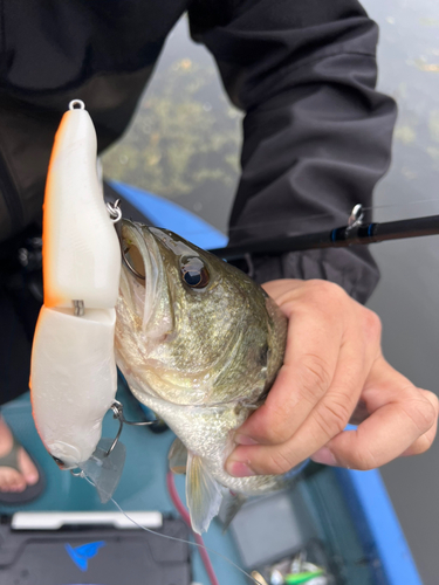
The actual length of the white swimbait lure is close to 16.5 cm.
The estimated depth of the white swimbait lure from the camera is 20.8 cm.
